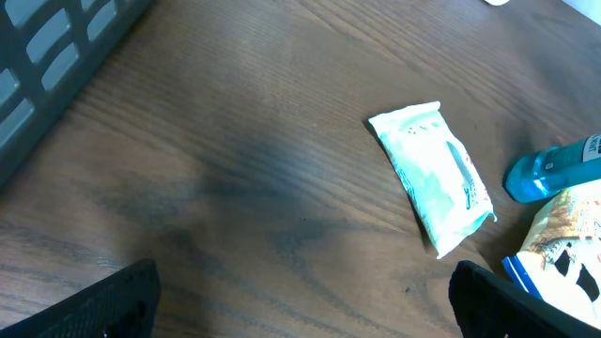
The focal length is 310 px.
<question>Would nudging the camera rightward bring the white wipes pack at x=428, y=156 closer to the middle of the view?</question>
<answer>Yes</answer>
<question>Which way should the camera pan to push the white wipes pack out of the frame as quickly as possible: left or right?</question>
<answer>Left</answer>
